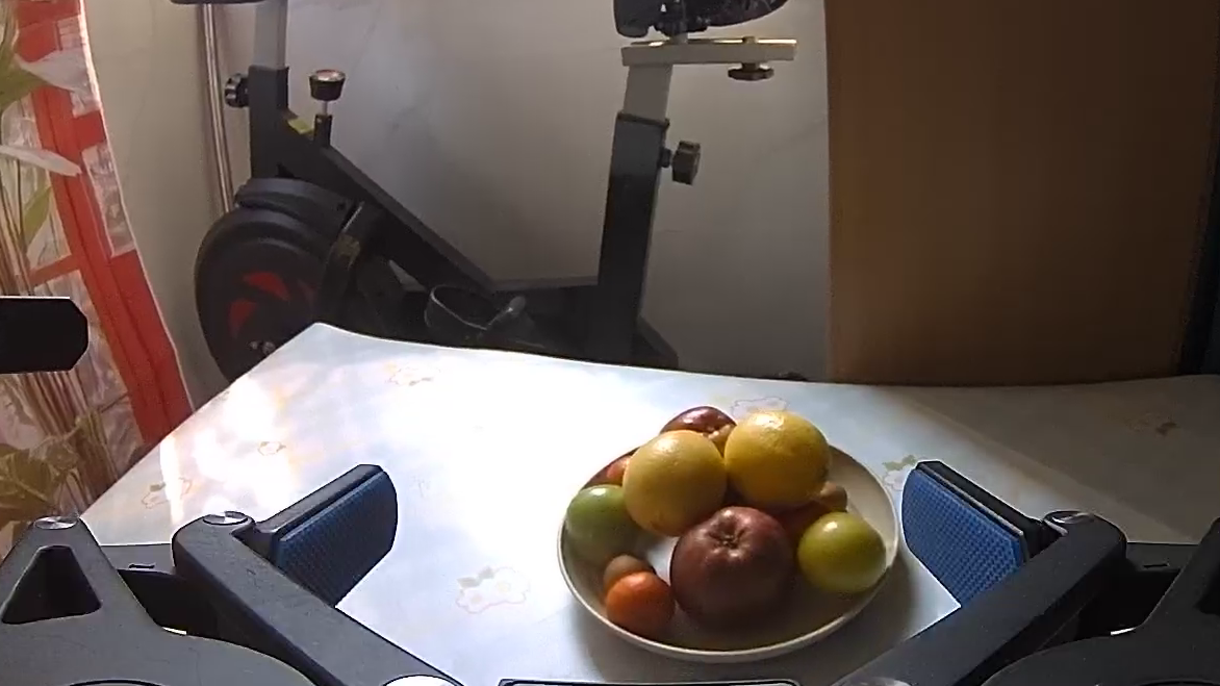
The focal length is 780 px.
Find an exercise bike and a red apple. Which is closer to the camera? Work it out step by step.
Exercise bike: at (312, 242), depth: about 108.8 cm
Red apple: at (735, 561), depth: about 36.4 cm
Comparison: 36.4 < 108.8
Answer: red apple
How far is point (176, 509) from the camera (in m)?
0.50
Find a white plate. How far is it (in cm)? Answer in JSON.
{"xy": [810, 613], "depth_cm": 38.3}
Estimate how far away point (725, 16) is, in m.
0.85
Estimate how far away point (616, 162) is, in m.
0.94
